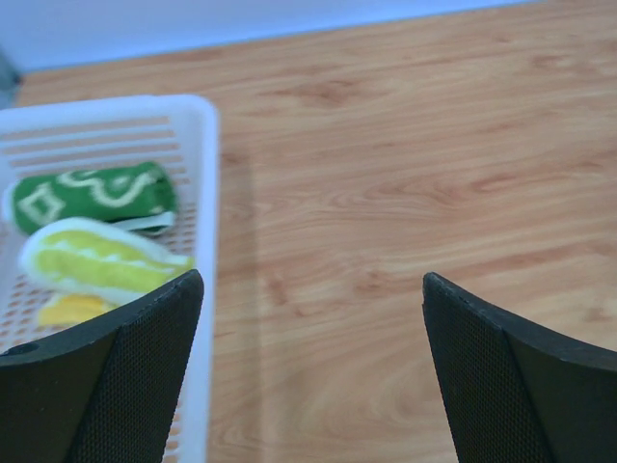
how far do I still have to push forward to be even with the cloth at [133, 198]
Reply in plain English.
In the gripper's forward direction, the gap from the tips to the cloth at [133, 198] measures 0.160 m.

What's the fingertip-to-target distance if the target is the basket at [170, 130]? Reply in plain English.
The separation between the fingertips and the basket measures 0.275 m.

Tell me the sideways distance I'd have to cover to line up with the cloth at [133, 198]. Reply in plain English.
Measured sideways from the fingers, the position of the cloth at [133, 198] is 0.162 m left.

